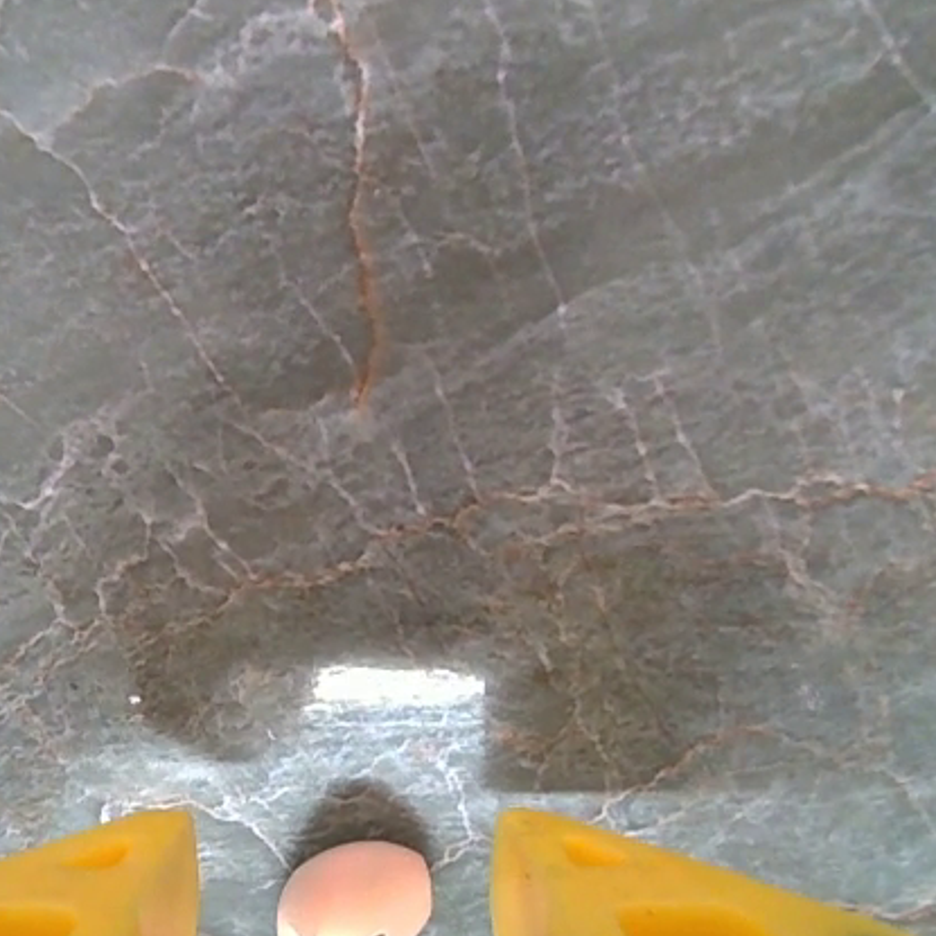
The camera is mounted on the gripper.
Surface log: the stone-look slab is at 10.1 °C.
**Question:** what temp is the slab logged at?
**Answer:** The slab is logged at 10.1 °C.

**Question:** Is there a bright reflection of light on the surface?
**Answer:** Yes, a bright white one.

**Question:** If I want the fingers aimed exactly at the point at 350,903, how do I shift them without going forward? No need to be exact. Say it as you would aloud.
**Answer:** right zero centimetres / down one centimetre

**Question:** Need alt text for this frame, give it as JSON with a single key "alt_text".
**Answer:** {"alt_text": "A smooth, rounded pale pink object between two yellow gripper fingers on a veined grey-green stone surface"}

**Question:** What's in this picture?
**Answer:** A wrist-camera view of a grey-green stone-look surface with rusty and white veins, with two yellow gripper fingers and a rounded pale pink object between them at the bottom edge.

